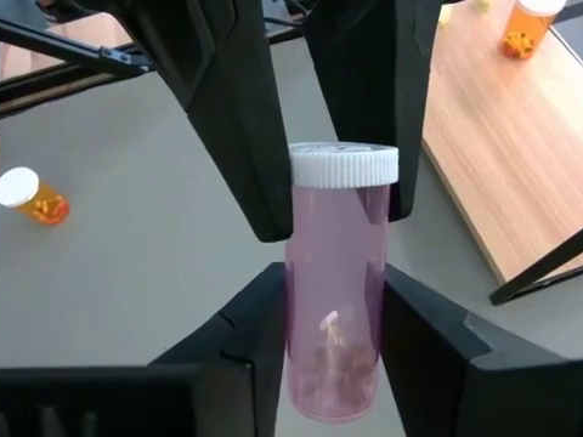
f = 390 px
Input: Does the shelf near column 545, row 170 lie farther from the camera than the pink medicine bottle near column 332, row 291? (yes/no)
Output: yes
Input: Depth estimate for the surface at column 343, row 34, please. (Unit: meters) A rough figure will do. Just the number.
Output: 0.11
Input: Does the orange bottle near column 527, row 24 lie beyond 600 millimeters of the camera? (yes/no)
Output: no
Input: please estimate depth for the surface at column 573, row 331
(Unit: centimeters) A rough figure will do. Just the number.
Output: 35
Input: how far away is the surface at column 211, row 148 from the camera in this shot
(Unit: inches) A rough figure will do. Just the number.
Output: 3
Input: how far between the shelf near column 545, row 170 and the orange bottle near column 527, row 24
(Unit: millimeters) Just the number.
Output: 153
